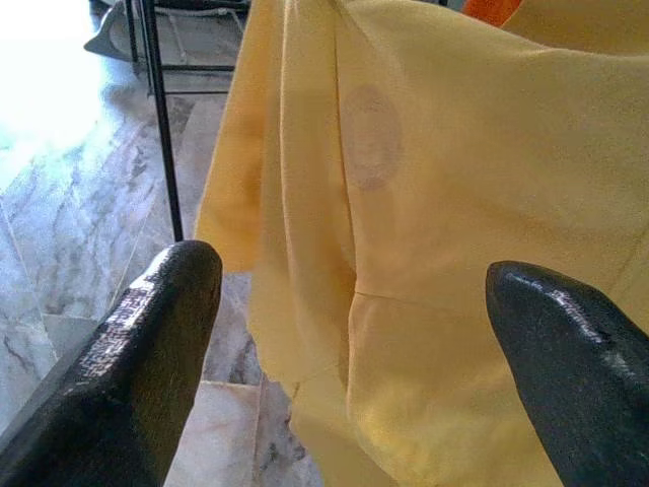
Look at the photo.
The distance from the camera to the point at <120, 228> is 920 mm.
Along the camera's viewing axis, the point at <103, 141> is 1073 mm out.
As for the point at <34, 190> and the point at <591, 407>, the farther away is the point at <34, 190>.
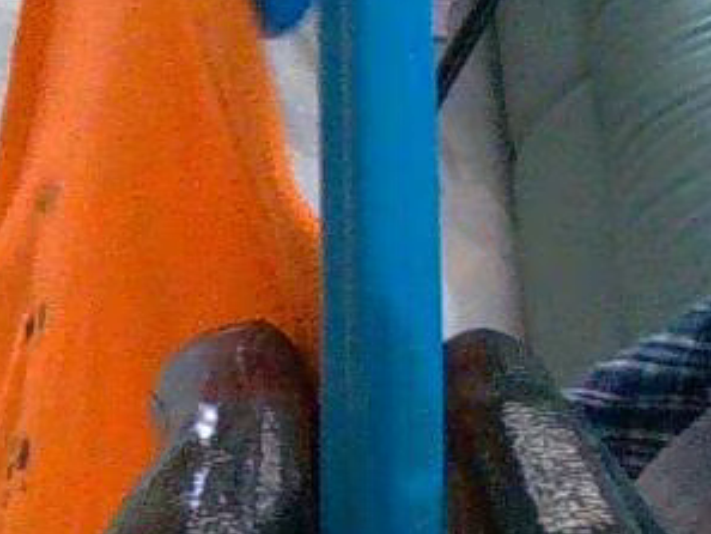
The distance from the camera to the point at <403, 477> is 71 mm.
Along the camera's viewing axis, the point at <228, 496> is 67 mm out.
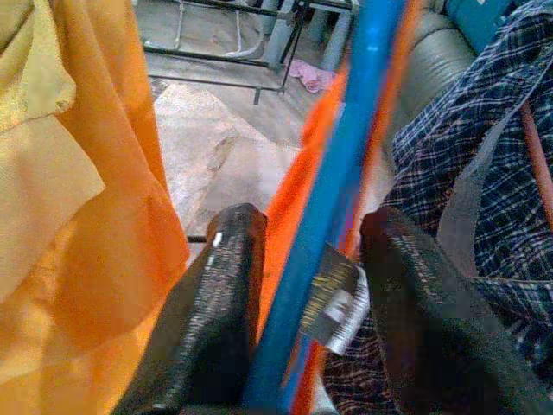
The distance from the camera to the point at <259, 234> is 85 mm.
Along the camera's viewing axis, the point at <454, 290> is 63 mm out.
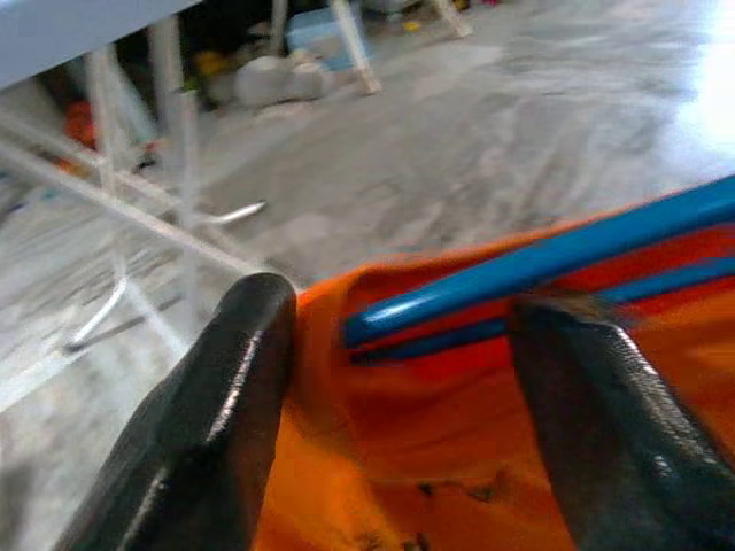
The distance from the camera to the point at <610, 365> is 65 mm.
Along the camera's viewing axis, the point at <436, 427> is 102 mm out.
